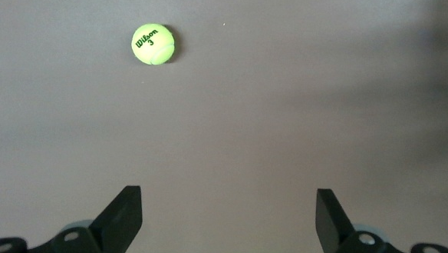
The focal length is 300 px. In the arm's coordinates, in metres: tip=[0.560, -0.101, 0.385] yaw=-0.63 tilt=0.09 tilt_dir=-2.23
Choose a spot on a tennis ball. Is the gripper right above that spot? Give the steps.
Tennis ball: at (152, 42)
Spot straight below the gripper: (242, 89)
Gap right in the image ≈ -0.141 m
Gap up in the image ≈ 0.089 m
Image right, in the arm's axes = (cos(yaw), sin(yaw)) = (cos(-0.63), sin(-0.63)) = (0.808, -0.589)
Image up, in the arm's axes = (-sin(yaw), cos(yaw)) = (0.589, 0.808)
Move = gap right × image right + gap up × image up = -0.141 × (0.808, -0.589) + 0.089 × (0.589, 0.808) = (-0.062, 0.155) m
Goal = tip + move = (0.560, -0.101) + (-0.062, 0.155) = (0.498, 0.054) m
Length of the move = √((-0.062)² + 0.155²) = 0.167 m
Lined up (within 0.02 m)? 0.167 ≥ 0.02, so no
